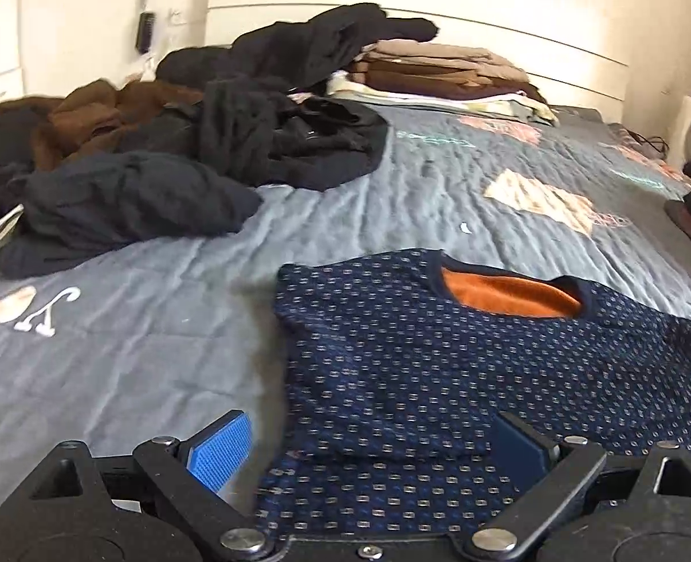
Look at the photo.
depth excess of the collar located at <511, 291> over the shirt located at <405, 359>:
10.3 centimetres.
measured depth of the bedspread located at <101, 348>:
31.9 centimetres.
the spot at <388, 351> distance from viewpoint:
32.6 centimetres.
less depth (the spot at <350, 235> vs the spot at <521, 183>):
The spot at <350, 235>.
